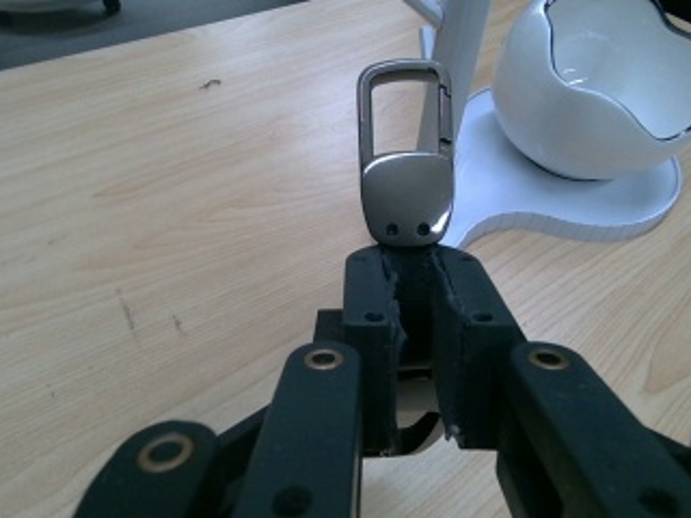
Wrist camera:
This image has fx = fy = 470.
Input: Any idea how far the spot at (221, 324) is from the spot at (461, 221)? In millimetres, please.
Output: That's roughly 154 mm.
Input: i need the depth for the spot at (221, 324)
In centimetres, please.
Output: 25.1 cm.
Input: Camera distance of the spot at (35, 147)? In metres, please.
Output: Roughly 0.333 m from the viewpoint.
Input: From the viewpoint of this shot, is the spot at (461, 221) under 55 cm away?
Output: Yes
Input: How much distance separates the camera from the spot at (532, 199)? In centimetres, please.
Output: Somewhere near 30.4 cm.
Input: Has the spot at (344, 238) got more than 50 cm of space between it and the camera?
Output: No
